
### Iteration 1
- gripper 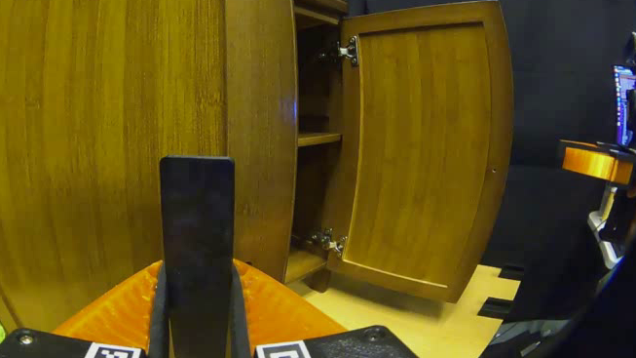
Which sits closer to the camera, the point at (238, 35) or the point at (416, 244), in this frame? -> The closer one is the point at (238, 35).

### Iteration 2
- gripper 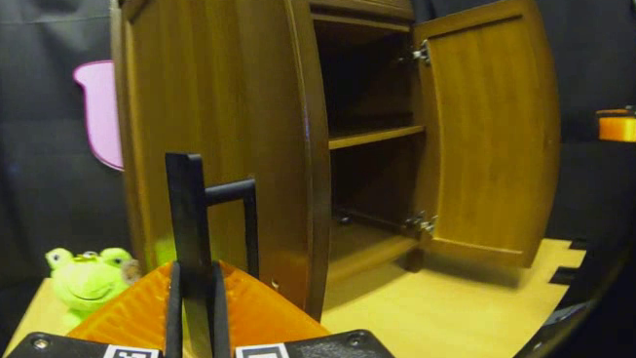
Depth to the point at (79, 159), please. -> About 56.6 centimetres.
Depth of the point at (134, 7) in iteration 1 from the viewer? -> Somewhere near 11.7 centimetres.
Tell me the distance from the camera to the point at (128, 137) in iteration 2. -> Approximately 30.6 centimetres.
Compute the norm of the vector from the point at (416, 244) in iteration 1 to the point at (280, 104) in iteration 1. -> They're about 44.7 centimetres apart.
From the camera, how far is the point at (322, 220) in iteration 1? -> Roughly 61.6 centimetres.
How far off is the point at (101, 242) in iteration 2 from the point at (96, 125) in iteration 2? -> They're about 34.8 centimetres apart.
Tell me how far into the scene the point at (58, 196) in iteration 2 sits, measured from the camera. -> Around 54.9 centimetres.
